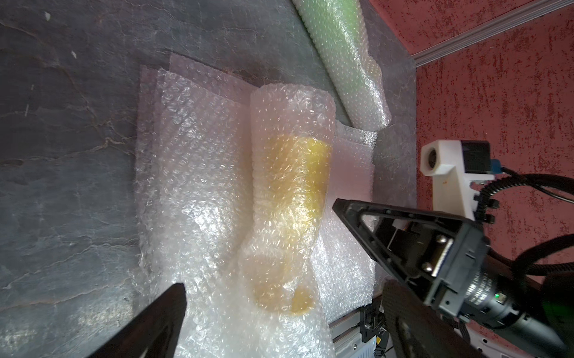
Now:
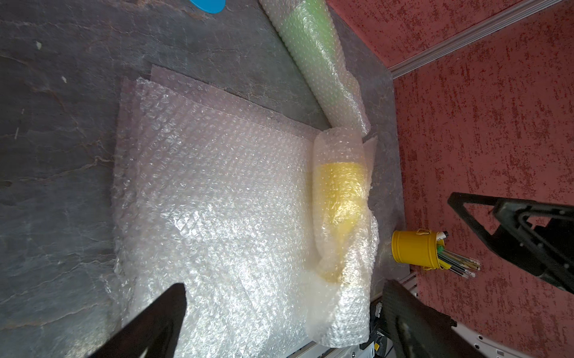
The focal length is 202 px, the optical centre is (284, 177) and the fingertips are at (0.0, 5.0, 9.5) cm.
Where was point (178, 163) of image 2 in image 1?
[198, 159]
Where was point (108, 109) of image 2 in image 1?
[119, 88]
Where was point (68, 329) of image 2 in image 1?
[80, 309]
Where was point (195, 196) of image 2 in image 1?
[215, 192]
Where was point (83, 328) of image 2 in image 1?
[94, 309]
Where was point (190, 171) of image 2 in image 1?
[210, 167]
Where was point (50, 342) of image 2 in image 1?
[63, 320]
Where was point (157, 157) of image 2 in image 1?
[178, 153]
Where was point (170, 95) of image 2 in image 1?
[192, 87]
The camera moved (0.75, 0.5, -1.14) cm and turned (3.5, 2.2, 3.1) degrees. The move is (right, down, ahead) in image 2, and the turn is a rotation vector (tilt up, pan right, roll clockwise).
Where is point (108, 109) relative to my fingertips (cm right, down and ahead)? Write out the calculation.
Same point in image 1: (119, 88)
Lens distortion: small
Without the rotation = (119, 88) rotated by (-3.5, -2.2, -3.1) degrees = (105, 109)
Disparity in x = 105 - 108 = -3 px, too small to triangulate
Estimated depth ~ 20.5 cm
Right of the camera ~ -18.0 cm
Down from the camera ~ -6.5 cm
Offset = (right, down, depth) - fingertips = (-18.0, -6.5, 20.5) - (0.0, 5.0, 9.5) = (-18.0, -11.5, 11.0) cm
Between the fingers? no
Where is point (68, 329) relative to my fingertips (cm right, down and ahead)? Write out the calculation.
Same point in image 1: (80, 309)
Lens distortion: small
Without the rotation = (80, 309) rotated by (-3.5, -2.2, -3.1) degrees = (62, 346)
Disparity in y = 346 - 329 = 17 px
Pixels from centre = 346 - 177 = 169 px
Depth = (focal length * move down - pixels from centre * move ahead) / disparity = (202 * 0.5 - 169 * (-1.14)) / 17 = (101 - (-192.66)) / 17 = 293.66 / 17 = 17.3 cm
Right of the camera ~ -18.7 cm
Down from the camera ~ 12.3 cm
Offset = (right, down, depth) - fingertips = (-18.7, 12.3, 17.3) - (0.0, 5.0, 9.5) = (-18.7, 7.3, 7.8) cm
Between the fingers? no
